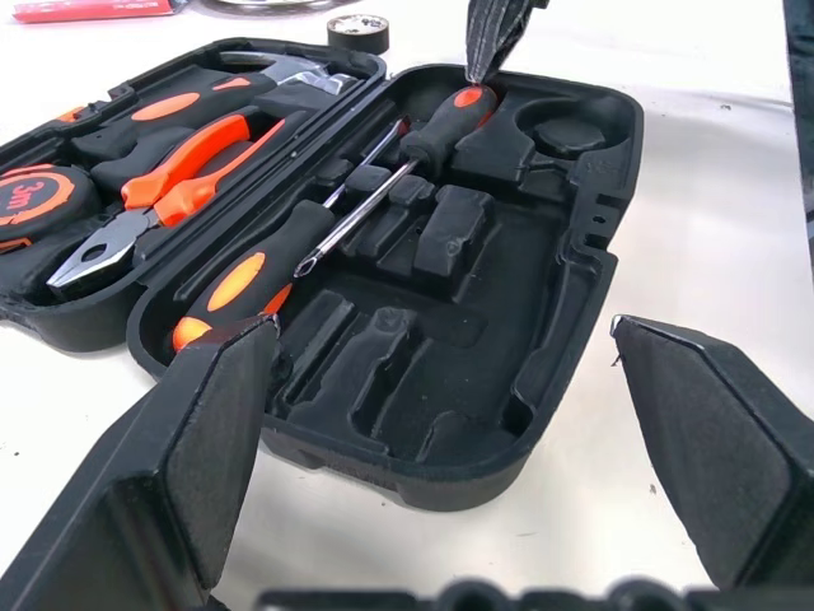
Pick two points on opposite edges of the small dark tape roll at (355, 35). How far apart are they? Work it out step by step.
True span ≈ 4.9 cm
Edge pixels: (327, 35), (388, 35)
Apparent span = 388 - 327 = 61 px
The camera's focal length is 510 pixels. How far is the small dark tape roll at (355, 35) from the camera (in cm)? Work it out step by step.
Distance = focal length · true span / apparent span = 510 · 4.9 / 61 = 41.0 cm
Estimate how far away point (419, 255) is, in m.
0.199
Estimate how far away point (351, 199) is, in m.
0.232
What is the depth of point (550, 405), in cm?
13.6
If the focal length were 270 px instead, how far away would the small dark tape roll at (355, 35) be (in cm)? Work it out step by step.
Distance = focal length · true span / apparent span = 270 · 4.9 / 61 = 21.7 cm
